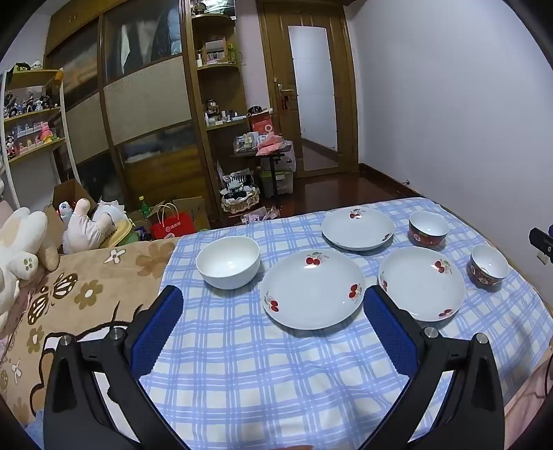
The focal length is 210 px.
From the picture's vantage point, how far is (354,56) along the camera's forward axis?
1598mm

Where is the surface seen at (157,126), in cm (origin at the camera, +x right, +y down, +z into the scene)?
(-78.1, -66.1, 116.4)

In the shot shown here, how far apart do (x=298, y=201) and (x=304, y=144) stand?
0.757m

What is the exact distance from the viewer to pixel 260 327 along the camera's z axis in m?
0.323

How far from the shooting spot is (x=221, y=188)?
1523 mm

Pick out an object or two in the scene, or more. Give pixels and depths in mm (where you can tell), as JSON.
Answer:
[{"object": "door", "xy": [311, 93], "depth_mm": 1821}, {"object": "brown flowered blanket", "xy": [86, 294]}, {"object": "blue checked cloth", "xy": [242, 363], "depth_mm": 271}, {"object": "wardrobe", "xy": [138, 104], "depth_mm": 1049}, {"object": "plain white bowl", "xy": [228, 261], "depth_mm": 469}]

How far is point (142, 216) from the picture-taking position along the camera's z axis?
1137 millimetres

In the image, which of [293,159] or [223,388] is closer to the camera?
[223,388]

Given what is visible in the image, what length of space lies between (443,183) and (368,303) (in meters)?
1.584

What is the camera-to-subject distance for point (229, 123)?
1.281m

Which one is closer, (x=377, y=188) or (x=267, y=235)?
(x=267, y=235)

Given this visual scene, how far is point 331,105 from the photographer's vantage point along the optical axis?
6.197 feet

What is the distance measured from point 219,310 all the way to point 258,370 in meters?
0.144

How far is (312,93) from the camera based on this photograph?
1.818 m

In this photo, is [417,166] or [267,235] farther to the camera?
[417,166]

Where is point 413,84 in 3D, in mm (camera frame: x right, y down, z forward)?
(1058, -1068, 1094)

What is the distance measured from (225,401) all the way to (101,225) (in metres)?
0.847

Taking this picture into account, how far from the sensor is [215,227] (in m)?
1.488
